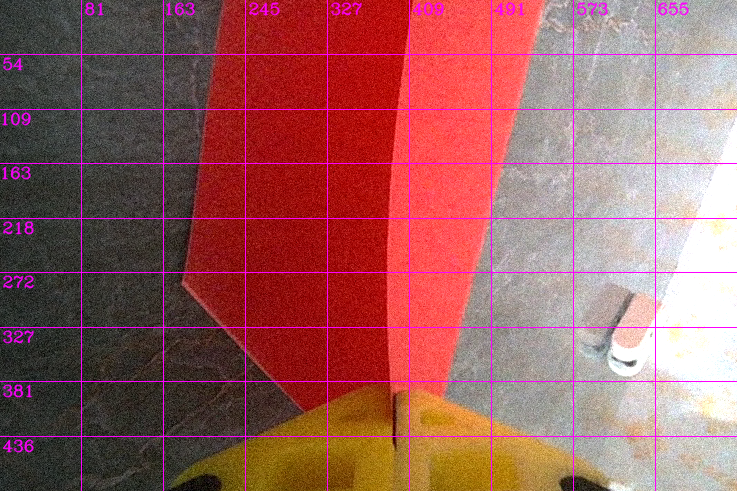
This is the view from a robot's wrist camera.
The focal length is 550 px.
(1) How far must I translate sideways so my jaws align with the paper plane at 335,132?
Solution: Left: 1.3cm
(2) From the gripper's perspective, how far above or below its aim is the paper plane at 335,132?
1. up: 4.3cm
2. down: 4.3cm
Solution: 1
